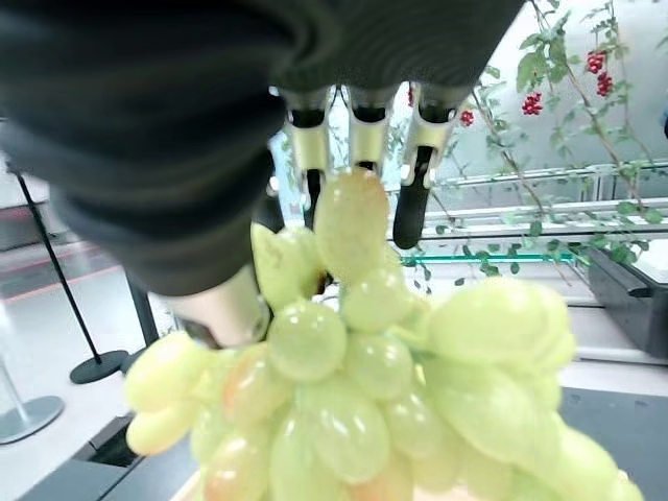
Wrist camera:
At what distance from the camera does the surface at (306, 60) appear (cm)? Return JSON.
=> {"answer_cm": 6.2}
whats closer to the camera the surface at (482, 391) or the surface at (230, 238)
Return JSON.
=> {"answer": "surface at (230, 238)"}
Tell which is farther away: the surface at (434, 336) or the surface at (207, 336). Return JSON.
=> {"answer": "surface at (434, 336)"}
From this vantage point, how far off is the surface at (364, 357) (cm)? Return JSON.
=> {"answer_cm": 10.4}
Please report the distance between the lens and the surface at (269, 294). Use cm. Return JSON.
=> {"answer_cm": 10.9}
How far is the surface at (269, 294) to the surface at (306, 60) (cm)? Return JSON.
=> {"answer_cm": 6.9}
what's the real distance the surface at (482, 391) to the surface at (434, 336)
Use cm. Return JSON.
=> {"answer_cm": 2.0}
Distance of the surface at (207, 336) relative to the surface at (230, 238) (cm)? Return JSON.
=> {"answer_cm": 2.8}
